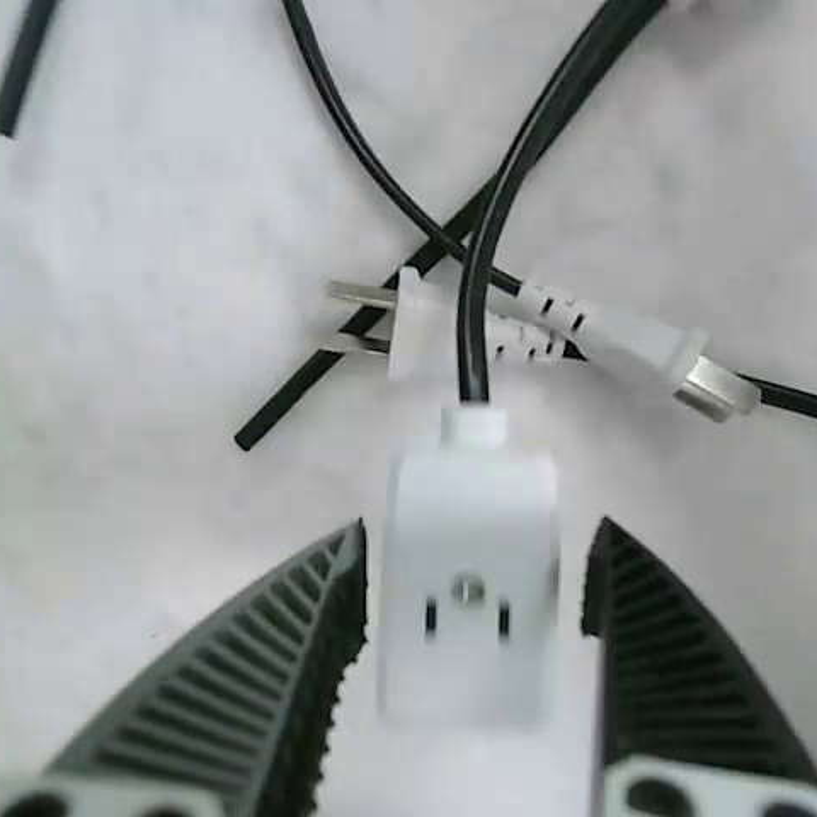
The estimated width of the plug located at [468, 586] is 2.8cm.
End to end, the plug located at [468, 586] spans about 5.1cm.
